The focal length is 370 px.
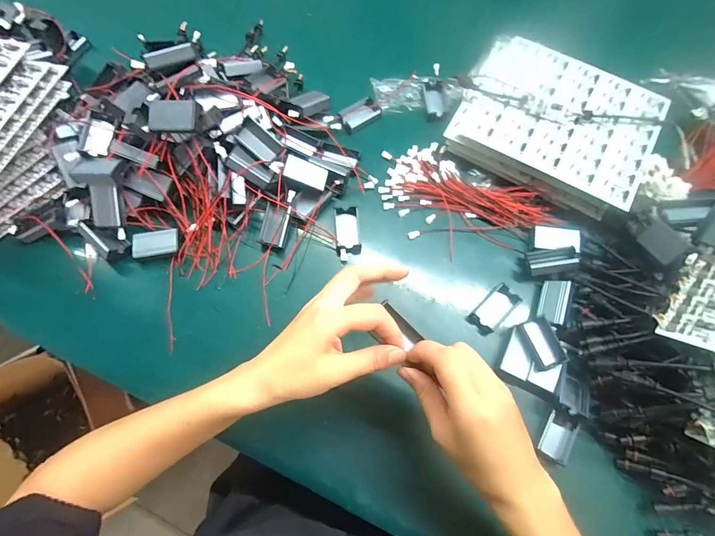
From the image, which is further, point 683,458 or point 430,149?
point 430,149

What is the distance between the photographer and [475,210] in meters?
0.45

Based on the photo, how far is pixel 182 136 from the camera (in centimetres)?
39.5

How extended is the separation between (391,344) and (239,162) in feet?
0.86

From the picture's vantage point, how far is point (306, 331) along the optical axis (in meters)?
0.28

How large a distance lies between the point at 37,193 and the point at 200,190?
7.77 inches

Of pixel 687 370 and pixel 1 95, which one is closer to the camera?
pixel 687 370

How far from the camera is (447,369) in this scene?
262 millimetres

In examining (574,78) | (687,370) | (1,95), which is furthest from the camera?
(574,78)

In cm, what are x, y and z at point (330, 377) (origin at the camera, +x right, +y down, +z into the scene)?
(-2.0, 8.2, 27.9)

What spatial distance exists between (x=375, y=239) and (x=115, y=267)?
299 mm

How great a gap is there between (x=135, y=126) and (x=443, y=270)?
1.193 feet

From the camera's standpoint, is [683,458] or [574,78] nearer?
[683,458]

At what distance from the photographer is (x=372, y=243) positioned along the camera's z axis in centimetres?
44.8

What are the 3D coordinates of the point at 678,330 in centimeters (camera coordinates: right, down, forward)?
(28.4, 5.5, 32.9)

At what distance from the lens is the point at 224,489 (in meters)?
0.51

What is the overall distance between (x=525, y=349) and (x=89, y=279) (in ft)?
1.57

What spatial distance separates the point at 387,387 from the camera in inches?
15.63

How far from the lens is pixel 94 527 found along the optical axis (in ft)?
0.96

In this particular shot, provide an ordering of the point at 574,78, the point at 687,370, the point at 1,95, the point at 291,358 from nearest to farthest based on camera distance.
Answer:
the point at 291,358, the point at 687,370, the point at 1,95, the point at 574,78

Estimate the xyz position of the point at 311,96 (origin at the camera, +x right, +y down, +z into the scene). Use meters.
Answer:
(-0.060, -0.223, 0.483)

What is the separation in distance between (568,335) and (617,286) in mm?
75

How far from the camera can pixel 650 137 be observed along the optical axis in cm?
43.5
